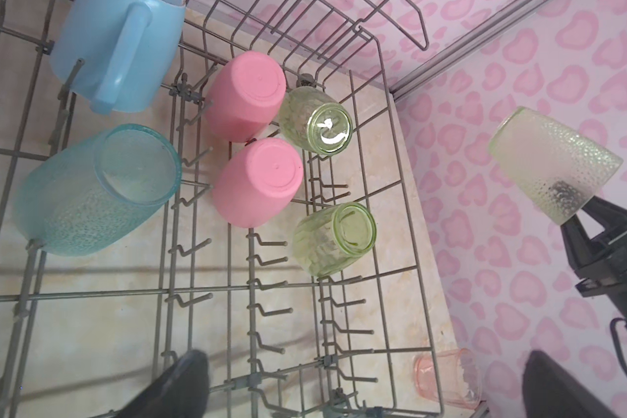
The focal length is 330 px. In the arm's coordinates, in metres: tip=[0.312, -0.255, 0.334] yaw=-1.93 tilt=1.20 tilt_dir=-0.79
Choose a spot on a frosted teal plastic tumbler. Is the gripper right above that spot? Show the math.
Frosted teal plastic tumbler: at (91, 192)
Where the gripper would land: (79, 388)
Error right in the image ≈ -0.059 m (as if seen from straight overhead; perspective puts the point's pixel right of the landing spot)
Error up in the image ≈ 0.102 m
Image right, in the arm's axes = (cos(yaw), sin(yaw)) = (cos(-1.93), sin(-1.93)) = (-0.352, -0.936)
Image up, in the arm's axes = (-sin(yaw), cos(yaw)) = (0.936, -0.352)
Move = error right * image right + error up * image up = -0.059 * (-0.352, -0.936) + 0.102 * (0.936, -0.352) = (0.116, 0.019) m
Target = tip + move = (0.312, -0.255) + (0.116, 0.019) = (0.428, -0.236) m
Distance to move = sqrt(0.116^2 + 0.019^2) = 0.118 m
Lined up (within 0.02 m)? 0.118 >= 0.02, so no
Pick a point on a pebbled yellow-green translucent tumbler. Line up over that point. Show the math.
Pebbled yellow-green translucent tumbler: at (551, 162)
Where the gripper would land: (79, 388)
Error right in the image ≈ 0.235 m
Error up in the image ≈ 0.170 m
Image right, in the arm's axes = (cos(yaw), sin(yaw)) = (cos(-1.93), sin(-1.93)) = (-0.352, -0.936)
Image up, in the arm's axes = (-sin(yaw), cos(yaw)) = (0.936, -0.352)
Move = error right * image right + error up * image up = 0.235 * (-0.352, -0.936) + 0.170 * (0.936, -0.352) = (0.076, -0.280) m
Target = tip + move = (0.312, -0.255) + (0.076, -0.280) = (0.388, -0.535) m
Distance to move = sqrt(0.076^2 + (-0.280)^2) = 0.290 m
Lined up before moving (within 0.02 m)? 0.290 >= 0.02, so no
